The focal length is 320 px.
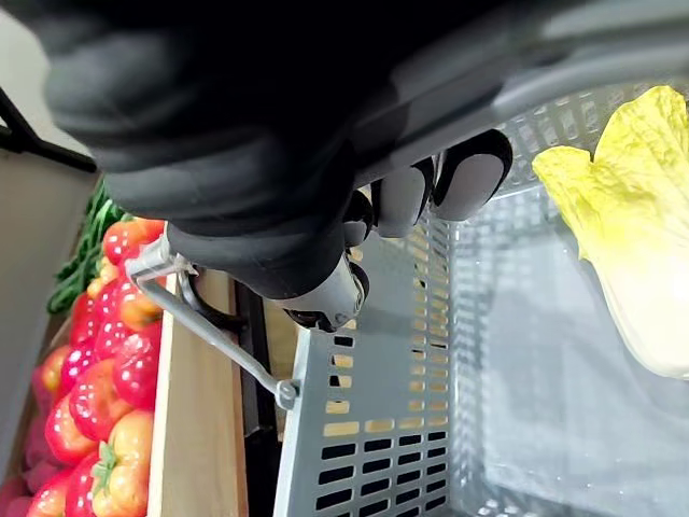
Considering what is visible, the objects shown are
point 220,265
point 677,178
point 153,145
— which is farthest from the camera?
point 677,178

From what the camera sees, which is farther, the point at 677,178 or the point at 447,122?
the point at 677,178

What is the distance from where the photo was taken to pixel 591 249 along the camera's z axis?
0.212 m

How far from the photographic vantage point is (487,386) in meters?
0.292

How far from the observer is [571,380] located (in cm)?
25.7

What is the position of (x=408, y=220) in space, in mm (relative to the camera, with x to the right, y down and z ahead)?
(26, -18, 117)

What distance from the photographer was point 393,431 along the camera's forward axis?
246mm

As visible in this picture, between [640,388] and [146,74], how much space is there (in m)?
0.324

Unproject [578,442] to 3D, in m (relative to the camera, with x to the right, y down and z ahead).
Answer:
(0.184, 0.129, 0.244)

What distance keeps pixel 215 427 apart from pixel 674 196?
378 mm

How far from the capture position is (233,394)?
34.0cm

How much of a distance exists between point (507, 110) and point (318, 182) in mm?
42

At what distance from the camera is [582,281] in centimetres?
26.7

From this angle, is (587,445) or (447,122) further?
(587,445)

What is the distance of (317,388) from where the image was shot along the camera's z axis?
19.6 cm

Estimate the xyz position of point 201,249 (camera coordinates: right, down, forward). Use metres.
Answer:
(-0.031, -0.005, 0.075)

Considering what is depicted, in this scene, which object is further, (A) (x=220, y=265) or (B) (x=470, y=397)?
(B) (x=470, y=397)

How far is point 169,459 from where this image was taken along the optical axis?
263mm

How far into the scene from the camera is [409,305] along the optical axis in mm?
277

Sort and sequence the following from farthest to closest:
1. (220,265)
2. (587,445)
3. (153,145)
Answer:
(587,445) > (220,265) > (153,145)

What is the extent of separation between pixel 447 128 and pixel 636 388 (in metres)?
0.275

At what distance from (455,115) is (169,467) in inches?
12.31

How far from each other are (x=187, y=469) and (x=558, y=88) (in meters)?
0.331
